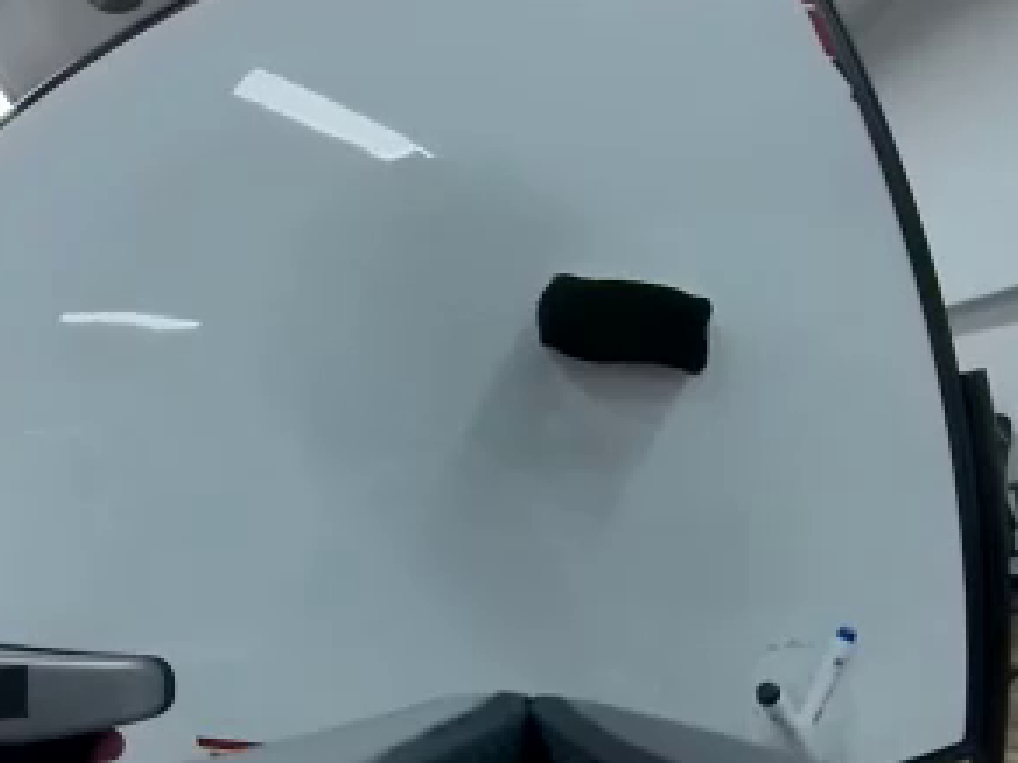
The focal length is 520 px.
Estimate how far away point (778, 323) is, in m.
0.37
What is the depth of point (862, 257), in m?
0.36
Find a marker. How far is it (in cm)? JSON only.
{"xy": [834, 666], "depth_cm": 36.3}
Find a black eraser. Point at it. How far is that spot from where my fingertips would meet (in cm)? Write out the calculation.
Where the fingertips would meet: pixel (497, 683), depth ≈ 10.7 cm
Black eraser: pixel (624, 323), depth ≈ 34.6 cm
Ahead = object depth − fingertip depth = 34.6 − 10.7 = 23.9 cm
Right of the fingertips ≈ 7.0 cm
Down from the fingertips ≈ -12.8 cm
Distance = √(ahead² + right² + down²) = √(23.9² + 7.0² + (-12.8)²) = 28.0 cm
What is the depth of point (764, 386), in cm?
37.3
